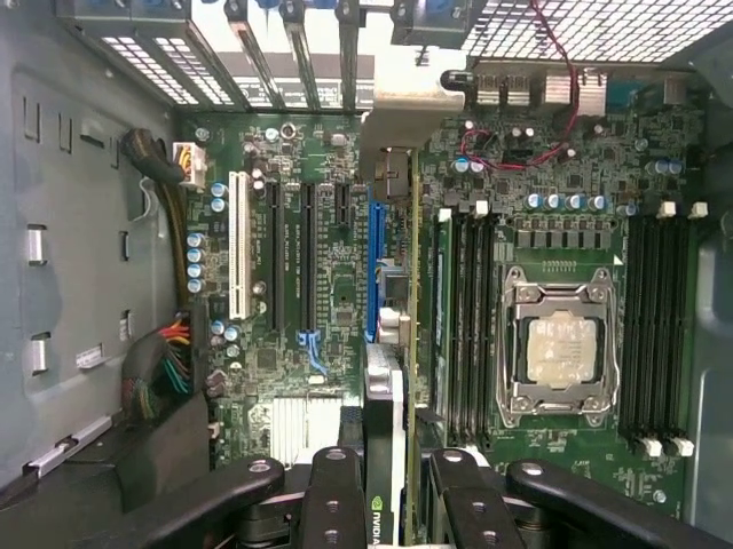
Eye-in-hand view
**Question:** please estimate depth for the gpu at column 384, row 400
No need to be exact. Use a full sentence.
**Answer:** Seen from the camera, the gpu at column 384, row 400 lies at a depth of 127 mm.

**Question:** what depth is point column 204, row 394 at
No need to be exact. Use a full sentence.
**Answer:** Point column 204, row 394 has a depth from the camera of 272 mm.

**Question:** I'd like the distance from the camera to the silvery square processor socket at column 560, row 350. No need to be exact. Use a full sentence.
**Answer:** From the lens, the silvery square processor socket at column 560, row 350 is about 278 mm away.

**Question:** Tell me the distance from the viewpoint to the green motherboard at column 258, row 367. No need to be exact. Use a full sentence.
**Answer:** The distance between the lens and the green motherboard at column 258, row 367 is 279 mm.

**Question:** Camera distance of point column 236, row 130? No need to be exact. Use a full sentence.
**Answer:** Measured from the camera, point column 236, row 130 is 271 mm away.

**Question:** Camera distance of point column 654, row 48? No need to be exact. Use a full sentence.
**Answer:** The camera's distance to point column 654, row 48 comes out to 224 mm.

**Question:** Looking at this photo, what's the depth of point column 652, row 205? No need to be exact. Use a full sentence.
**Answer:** From the viewpoint of this photo, point column 652, row 205 is 265 mm away.

